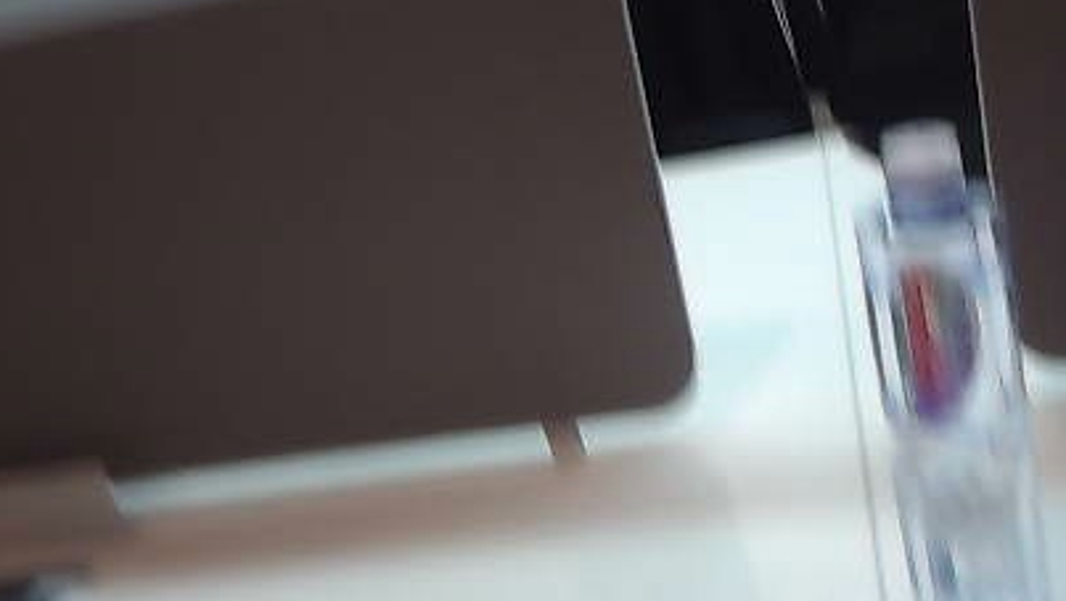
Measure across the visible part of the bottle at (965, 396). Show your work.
Actual size ≈ 5.9 cm
Opposite edges: (884, 409), (1022, 388)
Apparent size = √((1022 - 884)² + (409 - 388)²) = 140 px
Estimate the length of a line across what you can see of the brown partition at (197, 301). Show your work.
Actual size ≈ 32.2 cm
Opposite edges: (158, 11), (219, 462)
Apparent size = √((219 - 158)² + (462 - 11)²) = 455 px
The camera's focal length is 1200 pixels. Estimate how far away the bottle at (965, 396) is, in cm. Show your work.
Distance = focal length · actual size / apparent size = 1200 · 5.9 / 140 = 50.6 cm
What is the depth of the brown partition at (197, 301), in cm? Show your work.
Distance = focal length · actual size / apparent size = 1200 · 32.2 / 455 = 84.9 cm
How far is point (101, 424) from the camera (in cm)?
86.9
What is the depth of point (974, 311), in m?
0.50
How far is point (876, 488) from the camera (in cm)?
71.2
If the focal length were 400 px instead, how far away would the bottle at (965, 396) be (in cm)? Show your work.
Distance = focal length · actual size / apparent size = 400 · 5.9 / 140 = 16.9 cm
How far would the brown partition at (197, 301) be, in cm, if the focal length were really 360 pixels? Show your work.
Distance = focal length · actual size / apparent size = 360 · 32.2 / 455 = 25.5 cm
